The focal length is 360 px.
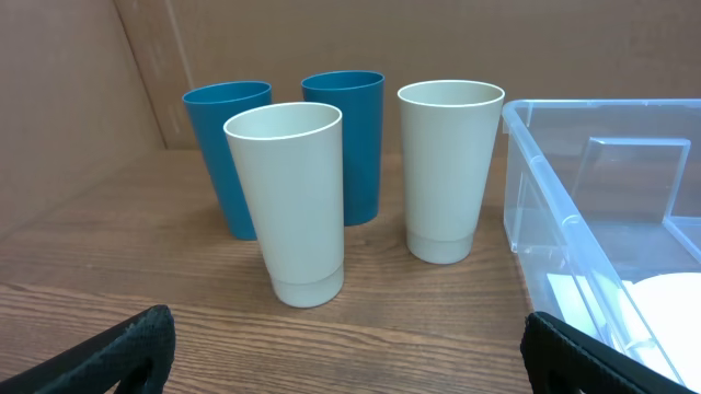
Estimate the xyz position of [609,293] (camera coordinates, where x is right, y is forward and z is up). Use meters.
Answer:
(0.109, 0.149, -0.040)

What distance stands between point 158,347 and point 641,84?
0.641m

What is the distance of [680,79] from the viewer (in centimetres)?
48.2

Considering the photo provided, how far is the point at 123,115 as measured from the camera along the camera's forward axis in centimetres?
64.5

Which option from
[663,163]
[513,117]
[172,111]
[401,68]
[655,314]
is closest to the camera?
[655,314]

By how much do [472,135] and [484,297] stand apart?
147mm

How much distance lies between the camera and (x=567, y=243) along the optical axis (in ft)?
0.604

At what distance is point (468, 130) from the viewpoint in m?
0.283

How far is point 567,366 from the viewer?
0.251 ft

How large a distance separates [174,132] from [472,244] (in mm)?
618

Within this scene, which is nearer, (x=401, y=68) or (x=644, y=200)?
(x=644, y=200)

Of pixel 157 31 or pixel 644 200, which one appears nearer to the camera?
pixel 644 200

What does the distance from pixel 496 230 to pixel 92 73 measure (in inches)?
26.15

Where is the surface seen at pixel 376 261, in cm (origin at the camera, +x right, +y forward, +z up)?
(2.6, 37.7, -6.6)

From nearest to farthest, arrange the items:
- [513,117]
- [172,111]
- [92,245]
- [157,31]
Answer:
1. [513,117]
2. [92,245]
3. [157,31]
4. [172,111]

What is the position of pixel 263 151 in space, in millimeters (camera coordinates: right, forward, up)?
(-59, 239, 32)

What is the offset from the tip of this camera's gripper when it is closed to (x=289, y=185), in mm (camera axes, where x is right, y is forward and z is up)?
(-43, 159, 43)

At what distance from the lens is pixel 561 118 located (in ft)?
1.196

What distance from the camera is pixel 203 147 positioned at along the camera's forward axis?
371 mm

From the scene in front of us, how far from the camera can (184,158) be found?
0.671m

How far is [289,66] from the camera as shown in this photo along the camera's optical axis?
59.0cm

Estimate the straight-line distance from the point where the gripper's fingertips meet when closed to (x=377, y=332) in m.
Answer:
0.218

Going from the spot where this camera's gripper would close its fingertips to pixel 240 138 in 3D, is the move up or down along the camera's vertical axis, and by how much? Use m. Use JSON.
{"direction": "up", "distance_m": 0.074}

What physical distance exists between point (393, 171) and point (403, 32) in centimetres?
20.7

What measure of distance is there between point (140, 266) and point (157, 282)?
0.142ft

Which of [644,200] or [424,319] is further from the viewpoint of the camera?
[644,200]

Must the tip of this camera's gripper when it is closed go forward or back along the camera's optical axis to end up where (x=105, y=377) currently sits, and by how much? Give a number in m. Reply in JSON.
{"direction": "back", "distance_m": 0.026}
